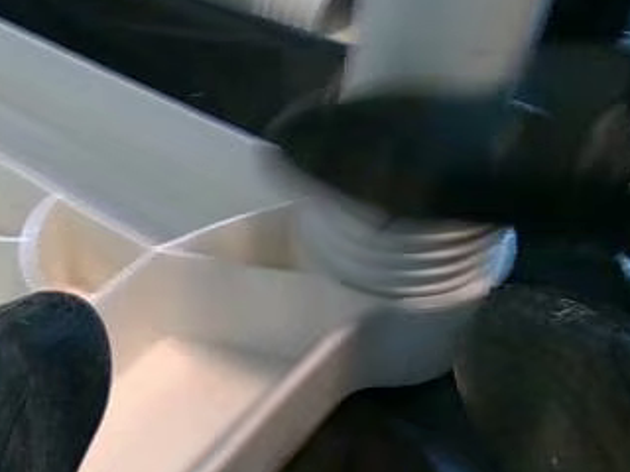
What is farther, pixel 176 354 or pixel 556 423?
pixel 176 354

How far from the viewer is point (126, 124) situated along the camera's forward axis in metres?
0.239

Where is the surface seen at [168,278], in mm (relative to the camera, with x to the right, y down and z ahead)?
(-36, 11, 196)

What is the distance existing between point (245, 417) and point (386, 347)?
0.041 meters

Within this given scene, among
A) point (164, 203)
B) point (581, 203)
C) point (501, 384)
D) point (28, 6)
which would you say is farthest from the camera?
point (28, 6)

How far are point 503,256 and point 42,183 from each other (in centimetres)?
12.4

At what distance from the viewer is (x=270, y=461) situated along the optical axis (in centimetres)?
17.7

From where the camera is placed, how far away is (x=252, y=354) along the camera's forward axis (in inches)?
7.58

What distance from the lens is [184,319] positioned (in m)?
0.194

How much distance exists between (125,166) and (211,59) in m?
0.070

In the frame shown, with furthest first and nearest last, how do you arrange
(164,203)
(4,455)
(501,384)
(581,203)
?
(164,203) > (581,203) > (501,384) > (4,455)

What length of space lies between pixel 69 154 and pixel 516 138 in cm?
14.3

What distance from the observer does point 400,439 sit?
0.625ft

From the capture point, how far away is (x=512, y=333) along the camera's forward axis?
0.301 feet

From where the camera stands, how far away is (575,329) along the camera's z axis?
81mm

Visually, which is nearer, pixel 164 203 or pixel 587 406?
pixel 587 406

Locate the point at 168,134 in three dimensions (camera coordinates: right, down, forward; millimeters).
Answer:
(-43, -29, 233)

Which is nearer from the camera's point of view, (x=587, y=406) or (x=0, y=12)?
(x=587, y=406)

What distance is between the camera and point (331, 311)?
0.615 feet

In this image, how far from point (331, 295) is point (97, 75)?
106mm

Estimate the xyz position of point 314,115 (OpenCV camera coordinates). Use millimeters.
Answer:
(-1, -26, 174)

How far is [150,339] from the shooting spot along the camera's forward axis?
0.626 feet

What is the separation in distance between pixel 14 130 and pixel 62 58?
29 mm
